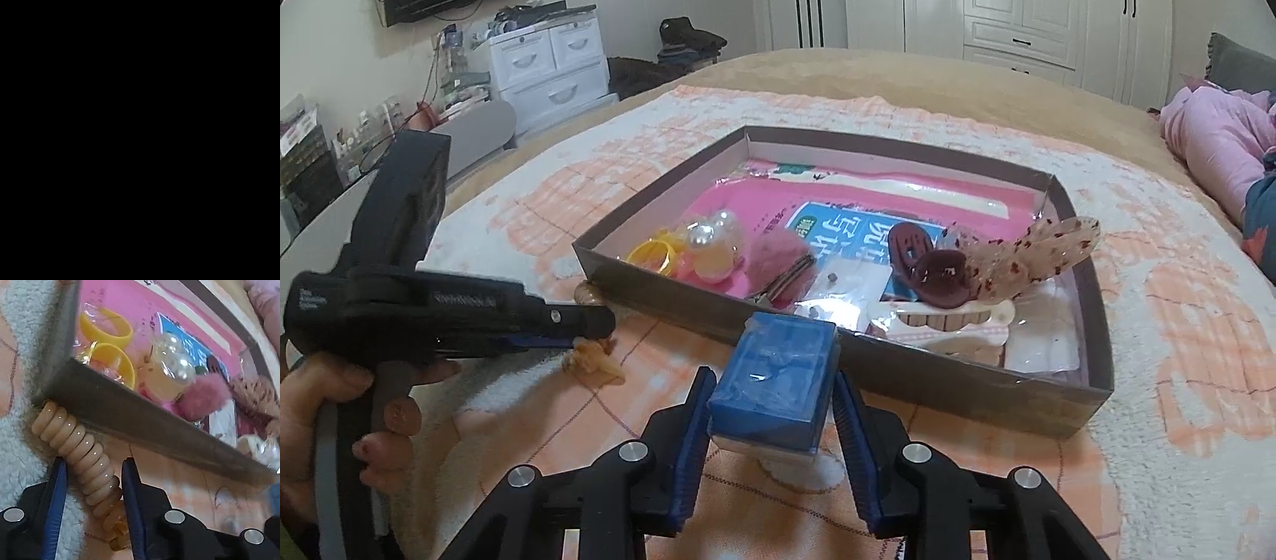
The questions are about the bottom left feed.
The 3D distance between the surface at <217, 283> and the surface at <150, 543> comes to 72.0 centimeters.
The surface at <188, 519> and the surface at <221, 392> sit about 13.0 centimeters from each other.
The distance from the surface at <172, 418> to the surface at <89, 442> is 4.1 centimeters.
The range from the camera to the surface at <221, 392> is 19.1 centimeters.
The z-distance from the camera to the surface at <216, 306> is 31.8 centimeters.
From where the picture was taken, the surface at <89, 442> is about 11.2 centimeters away.
